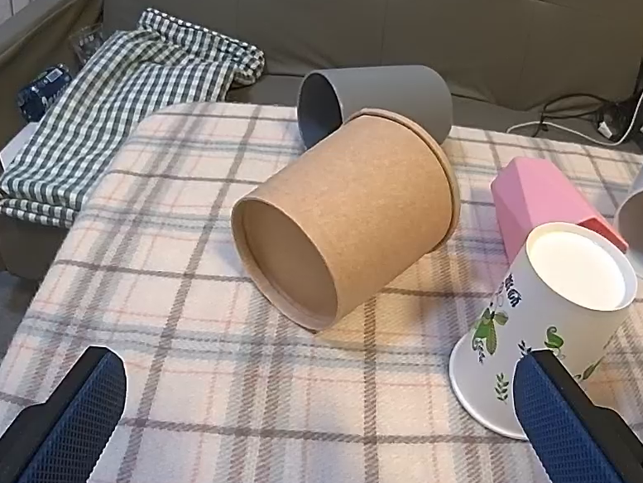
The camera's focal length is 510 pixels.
**If the grey cup located at <412, 92> stays put, does the white cup located at <564, 297> need a nudge closer to the camera or farther from the camera to meet it? Format: JSON**
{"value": "farther"}

**The white cup located at <564, 297> is where the grey cup located at <412, 92> has to end up. Which way does it move, left or right? Format: JSON**
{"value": "right"}

**Would you say the brown paper cup located at <371, 196> is wider than 200 millimetres? Format: JSON**
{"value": false}

